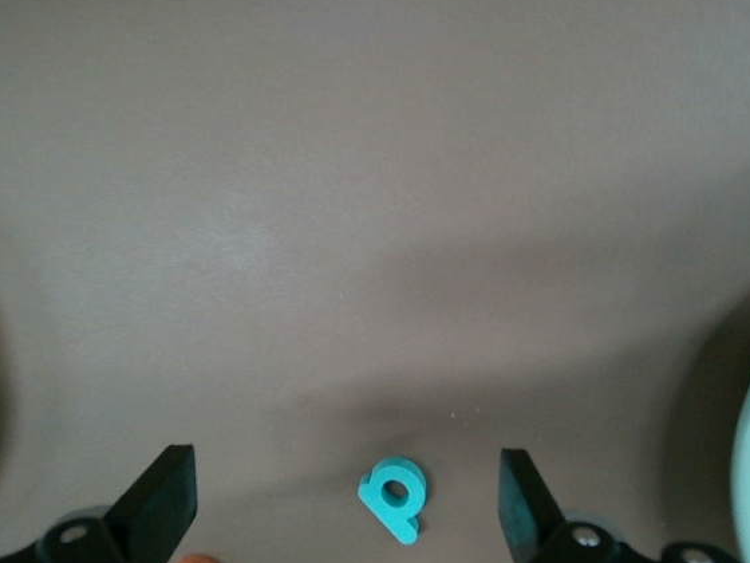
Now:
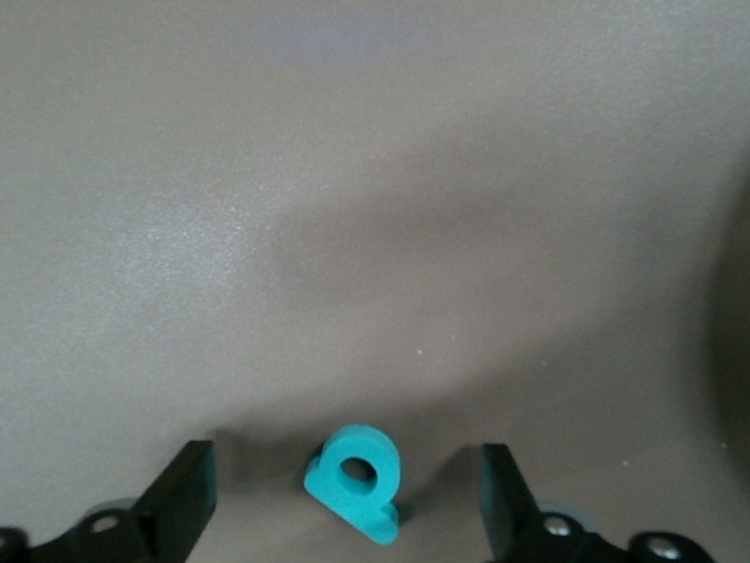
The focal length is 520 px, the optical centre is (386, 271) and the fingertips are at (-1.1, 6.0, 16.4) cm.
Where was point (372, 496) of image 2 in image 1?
[403, 509]
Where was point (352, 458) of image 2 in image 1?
[393, 481]
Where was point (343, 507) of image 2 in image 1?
[382, 513]
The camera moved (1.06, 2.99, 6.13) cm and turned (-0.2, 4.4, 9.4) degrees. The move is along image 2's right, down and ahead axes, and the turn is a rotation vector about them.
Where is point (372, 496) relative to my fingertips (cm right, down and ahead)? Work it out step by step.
In image 1: (403, 509)
Lens distortion: small
With the camera's turn undone = (403, 509) rotated by (0.2, -4.4, -9.4) degrees = (402, 504)
Disparity in x = 402 − 372 = 30 px
Pixels from centre = 402 − 386 = 16 px
Depth = (focal length × move right − pixels from centre × move ahead) ÷ disparity = (520 × 1.06 − 16 × 6.13) ÷ 30 = (551.2 − 98.08) ÷ 30 = 453.12 ÷ 30 = 15.1 cm
Right of the camera = (x − centre x) × depth ÷ focal length = (372 − 386) × 15.1 ÷ 520 = -0.4 cm
Down from the camera = (y − centre y) × depth ÷ focal length = (496 − 271) × 15.1 ÷ 520 = 6.5 cm
From the fingertips = (right, down, depth) − fingertips = (-0.4, 6.5, 15.1) − (-1.1, 6.0, 16.4) = (0.7, 0.5, -1.3) cm
Between the fingers? yes
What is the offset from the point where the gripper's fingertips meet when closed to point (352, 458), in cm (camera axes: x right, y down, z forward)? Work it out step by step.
In image 1: (393, 481)
Lens distortion: small
With the camera's turn undone = (393, 481) rotated by (0.2, -4.4, -9.4) degrees = (387, 478)
Disparity in x = 387 − 352 = 35 px
Pixels from centre = 387 − 386 = 1 px
Depth = (focal length × move right − pixels from centre × move ahead) ÷ disparity = (520 × 1.06 − 1 × 6.13) ÷ 35 = (551.2 − 6.13) ÷ 35 = 545.07 ÷ 35 = 15.6 cm
Right of the camera = (x − centre x) × depth ÷ focal length = (352 − 386) × 15.6 ÷ 520 = -1.0 cm
Down from the camera = (y − centre y) × depth ÷ focal length = (458 − 271) × 15.6 ÷ 520 = 5.6 cm
From the fingertips = (right, down, depth) − fingertips = (-1.0, 5.6, 15.6) − (-1.1, 6.0, 16.4) = (0.1, -0.4, -0.8) cm
Between the fingers? yes
